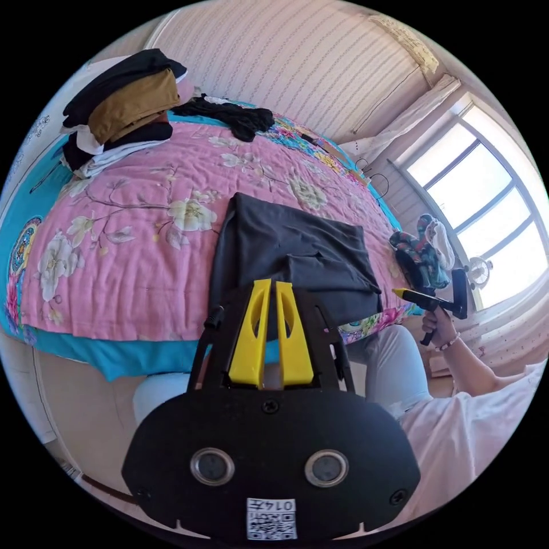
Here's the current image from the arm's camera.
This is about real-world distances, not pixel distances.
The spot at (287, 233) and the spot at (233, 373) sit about 36.8 cm from each other.
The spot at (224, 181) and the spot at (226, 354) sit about 46.7 cm from each other.
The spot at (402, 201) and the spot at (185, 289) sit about 237.5 cm from each other.
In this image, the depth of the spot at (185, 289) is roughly 24.4 cm.
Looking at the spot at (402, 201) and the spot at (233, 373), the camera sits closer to the spot at (233, 373).
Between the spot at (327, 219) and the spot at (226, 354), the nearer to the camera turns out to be the spot at (226, 354).
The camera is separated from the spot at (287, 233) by 39.1 cm.
